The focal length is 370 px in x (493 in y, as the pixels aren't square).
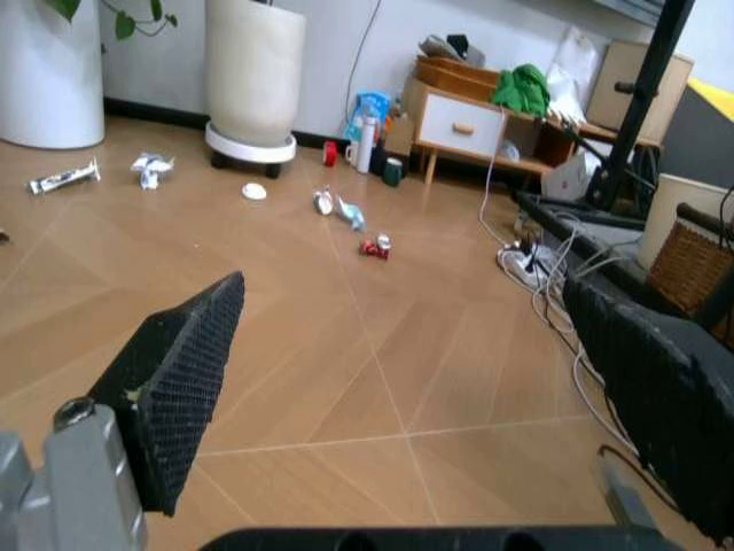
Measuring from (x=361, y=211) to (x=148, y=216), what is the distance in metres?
0.79

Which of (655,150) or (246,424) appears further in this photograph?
(655,150)

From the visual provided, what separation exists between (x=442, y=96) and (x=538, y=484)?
61.34 inches

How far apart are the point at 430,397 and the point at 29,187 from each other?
1281 mm

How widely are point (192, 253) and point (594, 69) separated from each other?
265.7cm

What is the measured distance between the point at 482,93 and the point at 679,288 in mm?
1211

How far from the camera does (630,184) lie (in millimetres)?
1959

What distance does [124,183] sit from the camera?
1.29 meters

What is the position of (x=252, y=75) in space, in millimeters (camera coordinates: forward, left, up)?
(1418, 421, 583)

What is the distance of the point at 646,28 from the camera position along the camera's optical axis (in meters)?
2.42

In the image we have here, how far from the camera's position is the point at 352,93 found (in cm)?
208.4

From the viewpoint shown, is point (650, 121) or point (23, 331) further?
point (650, 121)

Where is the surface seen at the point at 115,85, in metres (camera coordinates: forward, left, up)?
(1.759, 1.192, 0.690)

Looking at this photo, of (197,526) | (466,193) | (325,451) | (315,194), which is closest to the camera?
(197,526)

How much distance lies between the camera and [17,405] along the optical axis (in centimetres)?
60.0

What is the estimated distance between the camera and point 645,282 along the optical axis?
1208 millimetres

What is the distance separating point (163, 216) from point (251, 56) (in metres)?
0.57

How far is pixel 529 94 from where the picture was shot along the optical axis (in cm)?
209.3

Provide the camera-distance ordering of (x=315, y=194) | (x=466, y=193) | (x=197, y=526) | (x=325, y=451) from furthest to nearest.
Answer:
(x=466, y=193)
(x=315, y=194)
(x=325, y=451)
(x=197, y=526)

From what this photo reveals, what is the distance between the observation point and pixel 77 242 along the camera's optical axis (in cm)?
97.0

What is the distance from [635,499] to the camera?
2.199 feet

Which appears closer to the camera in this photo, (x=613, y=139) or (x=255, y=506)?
(x=255, y=506)

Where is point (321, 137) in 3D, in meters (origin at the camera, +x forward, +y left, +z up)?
(2.123, 0.231, 0.601)
